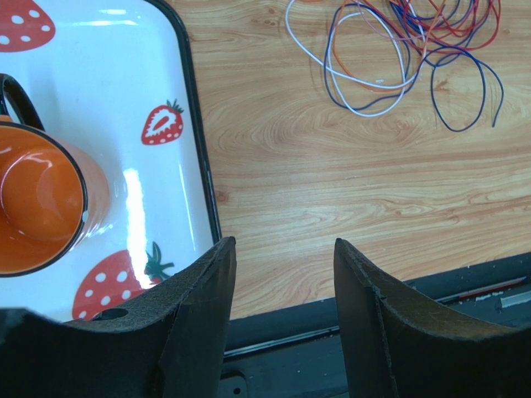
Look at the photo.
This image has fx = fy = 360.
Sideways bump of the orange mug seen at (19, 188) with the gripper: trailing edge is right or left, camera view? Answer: Right
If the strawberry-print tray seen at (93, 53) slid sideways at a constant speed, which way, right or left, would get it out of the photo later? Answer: Right
